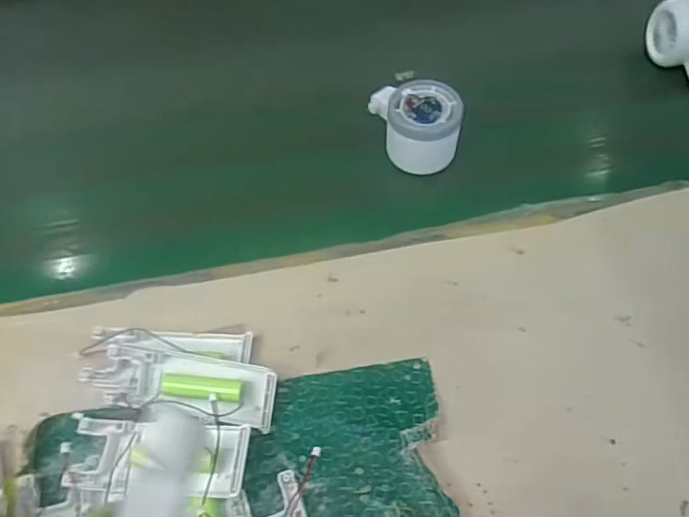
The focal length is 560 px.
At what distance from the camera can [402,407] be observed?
1.145 ft

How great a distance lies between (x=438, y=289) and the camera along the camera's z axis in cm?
39.3

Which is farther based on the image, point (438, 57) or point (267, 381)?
point (438, 57)

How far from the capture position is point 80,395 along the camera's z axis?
350 mm

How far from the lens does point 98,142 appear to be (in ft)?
1.855

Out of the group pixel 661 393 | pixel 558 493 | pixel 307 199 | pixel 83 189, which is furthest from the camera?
pixel 307 199

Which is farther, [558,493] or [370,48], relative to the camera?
[370,48]

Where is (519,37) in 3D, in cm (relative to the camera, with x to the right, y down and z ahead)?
(18.9, -23.6, 61.3)

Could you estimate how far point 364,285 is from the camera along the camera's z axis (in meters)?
0.400

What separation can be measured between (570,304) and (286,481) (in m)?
0.228

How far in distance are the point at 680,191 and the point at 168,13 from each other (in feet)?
1.776

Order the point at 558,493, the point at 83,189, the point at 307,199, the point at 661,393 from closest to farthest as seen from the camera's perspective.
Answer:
the point at 558,493 → the point at 661,393 → the point at 83,189 → the point at 307,199

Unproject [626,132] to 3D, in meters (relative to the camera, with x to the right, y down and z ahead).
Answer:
(0.269, -0.120, 0.536)

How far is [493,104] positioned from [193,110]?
316 millimetres

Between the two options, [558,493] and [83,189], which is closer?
[558,493]

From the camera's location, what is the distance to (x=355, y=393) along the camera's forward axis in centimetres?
35.7

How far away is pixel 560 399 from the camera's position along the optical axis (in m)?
0.351

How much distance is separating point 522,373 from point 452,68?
389mm

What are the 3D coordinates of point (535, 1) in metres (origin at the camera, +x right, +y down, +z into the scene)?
(0.208, -0.278, 0.621)

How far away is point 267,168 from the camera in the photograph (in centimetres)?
61.0

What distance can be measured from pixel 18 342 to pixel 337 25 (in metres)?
0.468

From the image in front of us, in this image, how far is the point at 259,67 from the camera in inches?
24.66

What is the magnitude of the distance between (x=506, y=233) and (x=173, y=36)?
431mm
